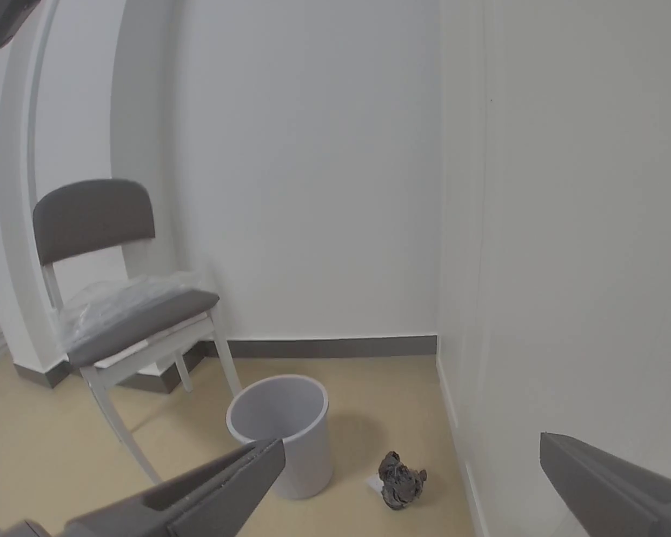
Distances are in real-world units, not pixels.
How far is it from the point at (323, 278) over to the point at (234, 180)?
Estimated: 503mm.

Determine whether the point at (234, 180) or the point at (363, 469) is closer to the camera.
Pretty sure it's the point at (363, 469).

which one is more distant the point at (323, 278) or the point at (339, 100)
That would be the point at (323, 278).

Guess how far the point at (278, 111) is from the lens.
It's about 965mm away.

